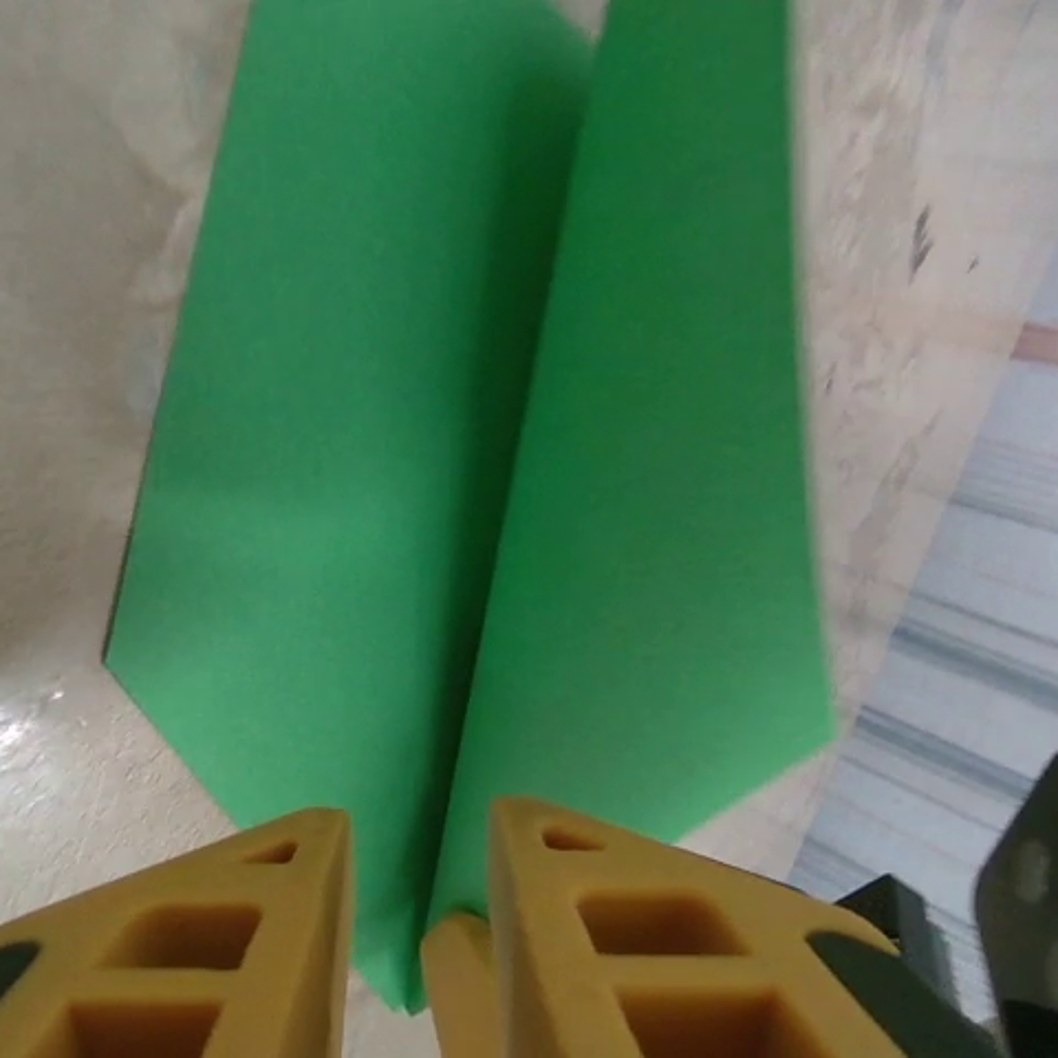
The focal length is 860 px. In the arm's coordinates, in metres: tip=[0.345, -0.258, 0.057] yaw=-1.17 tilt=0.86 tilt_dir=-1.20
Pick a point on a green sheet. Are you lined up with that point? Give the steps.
Green sheet: pixel (349, 441)
Spot straight below the gripper: (197, 690)
Error right in the image ≈ 0.028 m
Error up in the image ≈ 0.028 m
Image right, in the arm's axes = (cos(yaw), sin(yaw)) = (cos(-1.17), sin(-1.17)) = (0.390, -0.921)
Image up, in the arm's axes = (-sin(yaw), cos(yaw)) = (0.921, 0.390)
Move = error right × image right + error up × image up = 0.028 × (0.390, -0.921) + 0.028 × (0.921, 0.390) = (0.037, -0.015) m
Goal = tip + move = (0.345, -0.258) + (0.037, -0.015) = (0.382, -0.273) m
Distance to move = √(0.037² + (-0.015)²) = 0.040 m
Lined up (within 0.02 m)? 0.040 ≥ 0.02, so no
